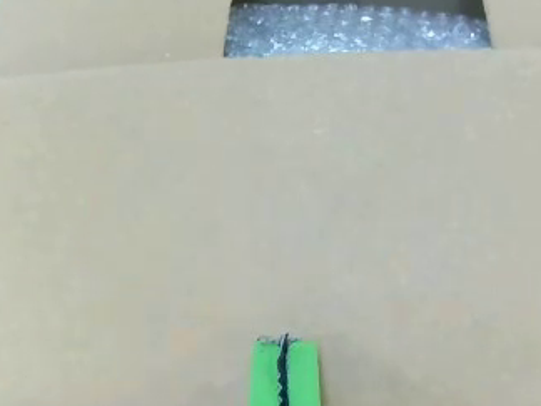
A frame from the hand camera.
Q1. Compute the depth of the surface at (x=236, y=256) in camera coordinates.
A1. around 16.4 centimeters

Q2. Compute the depth of the surface at (x=438, y=134) in camera coordinates.
A2. around 16.8 centimeters

Q3. Compute the depth of the surface at (x=247, y=303) in camera coordinates.
A3. around 15.9 centimeters

Q4. Compute the depth of the surface at (x=152, y=192) in camera coordinates.
A4. around 17.4 centimeters

Q5. Compute the depth of the surface at (x=182, y=20) in camera coordinates.
A5. around 23.9 centimeters

Q6. Compute the depth of the surface at (x=134, y=331) in camera coordinates.
A6. around 16.1 centimeters

